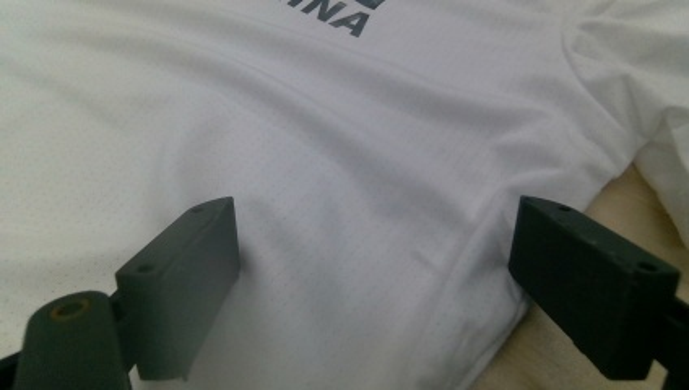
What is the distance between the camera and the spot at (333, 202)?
Around 117 mm.
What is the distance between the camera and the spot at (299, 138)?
Around 128 mm.
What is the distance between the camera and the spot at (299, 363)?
Around 96 mm.
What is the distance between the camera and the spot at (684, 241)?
Around 108 mm.
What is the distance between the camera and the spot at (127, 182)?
Around 120 mm.
